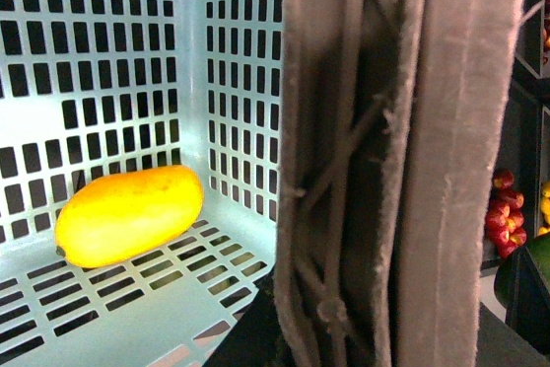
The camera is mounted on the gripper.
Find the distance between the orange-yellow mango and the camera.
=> Roughly 0.277 m.
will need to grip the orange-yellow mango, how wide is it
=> It measures about 0.062 m.
